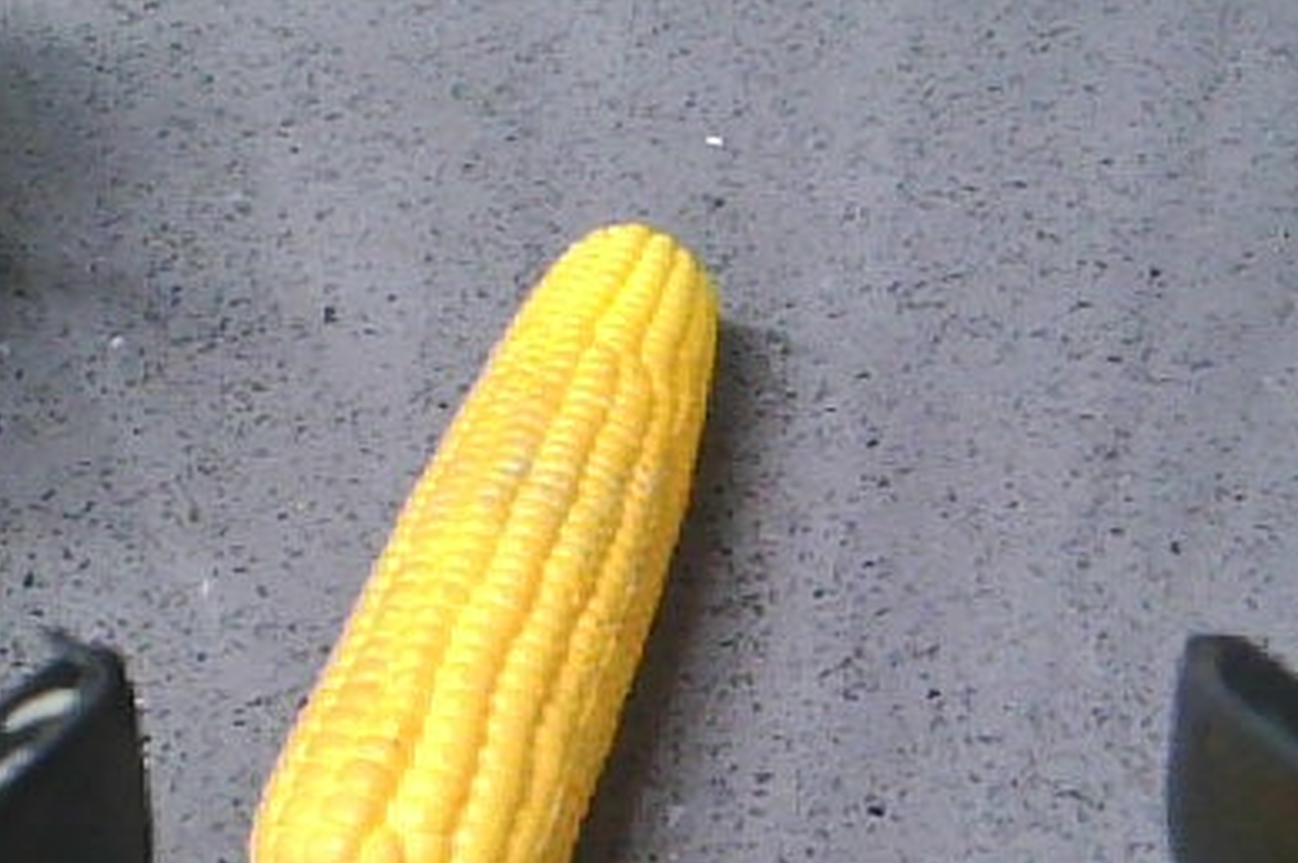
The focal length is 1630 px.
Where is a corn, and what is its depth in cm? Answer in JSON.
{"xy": [446, 744], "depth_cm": 24.6}
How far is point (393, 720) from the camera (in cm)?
24.7
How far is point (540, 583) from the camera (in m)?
0.268
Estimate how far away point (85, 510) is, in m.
0.340
